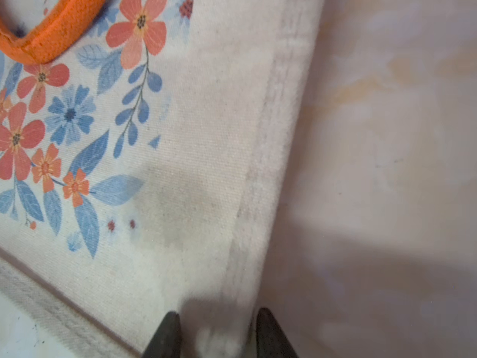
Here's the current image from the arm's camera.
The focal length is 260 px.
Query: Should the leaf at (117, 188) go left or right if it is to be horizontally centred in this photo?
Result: Right
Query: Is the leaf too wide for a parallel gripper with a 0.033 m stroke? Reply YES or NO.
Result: NO
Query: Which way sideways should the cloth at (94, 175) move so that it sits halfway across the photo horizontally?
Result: Right
